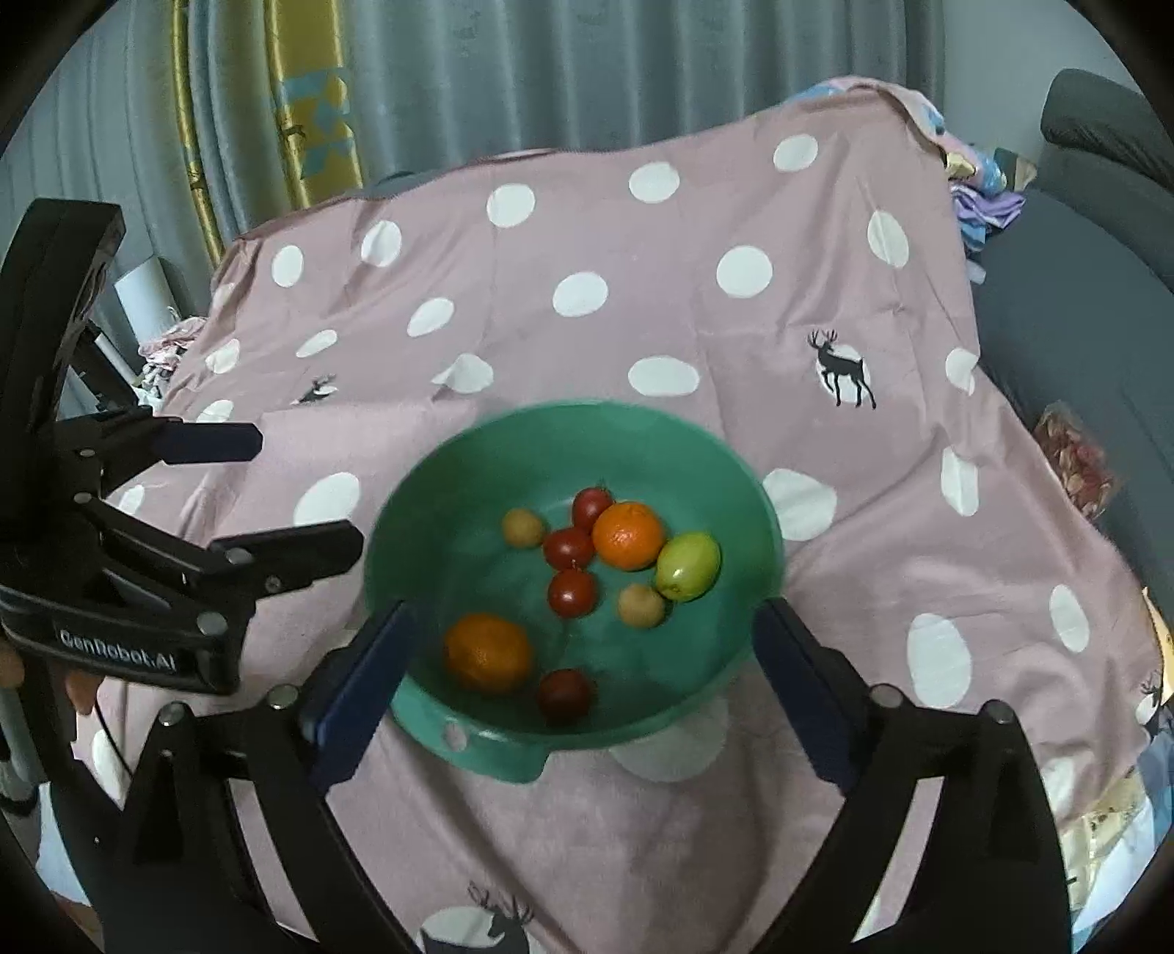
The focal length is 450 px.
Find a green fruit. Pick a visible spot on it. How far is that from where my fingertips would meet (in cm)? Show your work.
Where the fingertips would meet: at (593, 602), depth ≈ 12.9 cm
Green fruit: at (688, 566), depth ≈ 24.2 cm
Ahead = object depth - fingertip depth = 24.2 - 12.9 = 11.3 cm
Right of the fingertips ≈ 5.4 cm
Down from the fingertips ≈ 1.2 cm
Straight-line distance = sqrt(ahead^2 + right^2 + down^2) = sqrt(11.3^2 + 5.4^2 + 1.2^2) = 12.6 cm
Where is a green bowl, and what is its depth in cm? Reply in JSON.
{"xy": [448, 507], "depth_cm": 27.2}
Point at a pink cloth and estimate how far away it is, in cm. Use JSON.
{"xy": [881, 514], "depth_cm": 28.8}
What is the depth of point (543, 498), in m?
0.31
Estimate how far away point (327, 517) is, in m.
0.33
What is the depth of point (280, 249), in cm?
54.8
